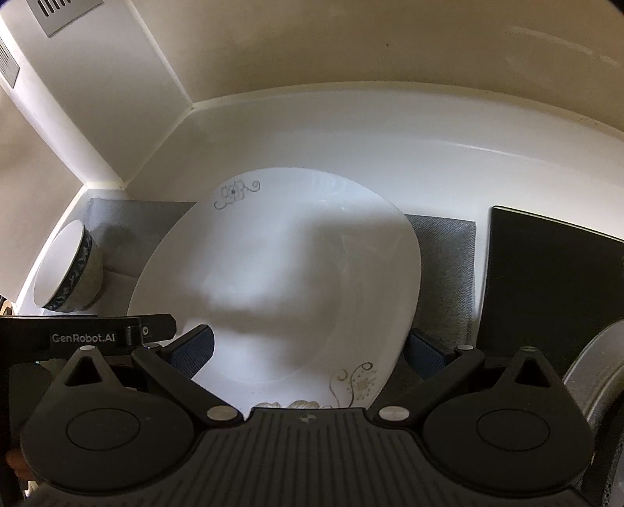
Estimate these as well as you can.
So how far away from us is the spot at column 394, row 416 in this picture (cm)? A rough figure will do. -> 6 cm
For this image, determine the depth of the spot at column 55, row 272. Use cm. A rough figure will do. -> 27 cm
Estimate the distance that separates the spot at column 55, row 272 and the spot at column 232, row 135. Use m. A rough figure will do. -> 0.29 m
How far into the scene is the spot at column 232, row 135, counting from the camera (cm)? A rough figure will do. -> 34 cm
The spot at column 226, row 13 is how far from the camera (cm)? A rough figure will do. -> 20 cm
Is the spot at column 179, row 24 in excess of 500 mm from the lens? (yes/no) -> no
